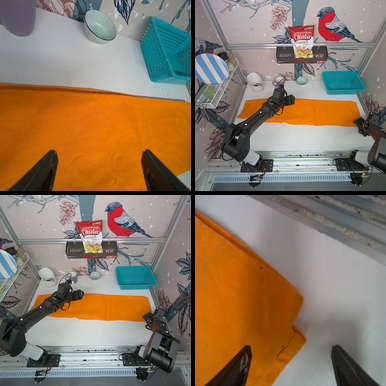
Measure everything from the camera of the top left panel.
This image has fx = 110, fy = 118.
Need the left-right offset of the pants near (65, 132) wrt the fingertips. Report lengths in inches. left 3.0 in
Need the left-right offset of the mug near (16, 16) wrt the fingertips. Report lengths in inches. left 6.9 in
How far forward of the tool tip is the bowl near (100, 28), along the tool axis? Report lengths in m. 0.375 m
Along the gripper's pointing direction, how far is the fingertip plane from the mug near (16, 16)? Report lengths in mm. 202 mm
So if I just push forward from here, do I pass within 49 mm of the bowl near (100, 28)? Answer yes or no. no
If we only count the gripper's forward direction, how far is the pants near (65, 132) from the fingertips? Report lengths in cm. 11.0 cm
